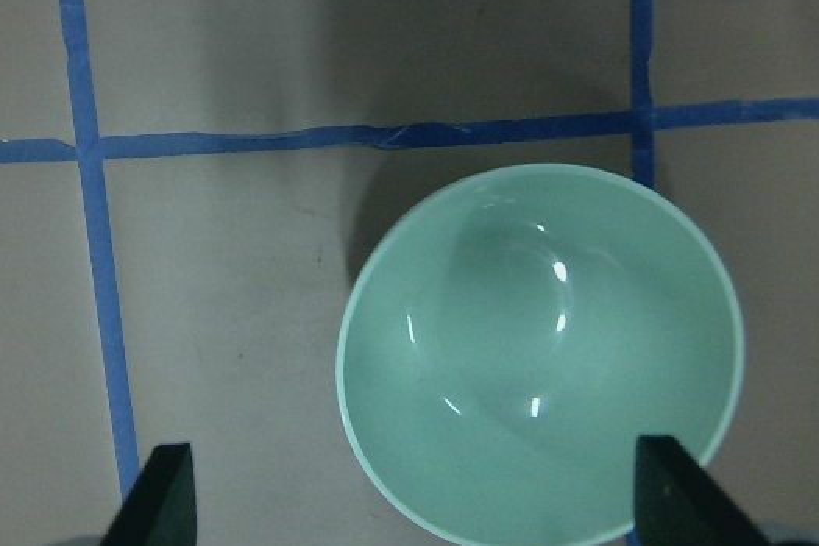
Prompt: Tell the distance of the fingers tips to the green bowl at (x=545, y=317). Use inches. Digits only.
Response: 7.2

